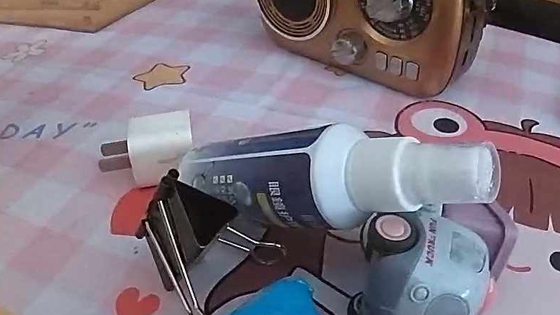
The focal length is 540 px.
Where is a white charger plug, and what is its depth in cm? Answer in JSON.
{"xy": [155, 144], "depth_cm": 21.8}
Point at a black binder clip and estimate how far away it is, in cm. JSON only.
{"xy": [190, 222], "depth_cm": 16.4}
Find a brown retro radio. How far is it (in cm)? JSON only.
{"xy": [371, 1], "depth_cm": 25.4}
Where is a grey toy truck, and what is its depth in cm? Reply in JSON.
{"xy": [423, 284], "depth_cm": 14.6}
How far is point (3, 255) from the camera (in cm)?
20.3
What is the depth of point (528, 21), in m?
0.390
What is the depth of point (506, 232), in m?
0.162
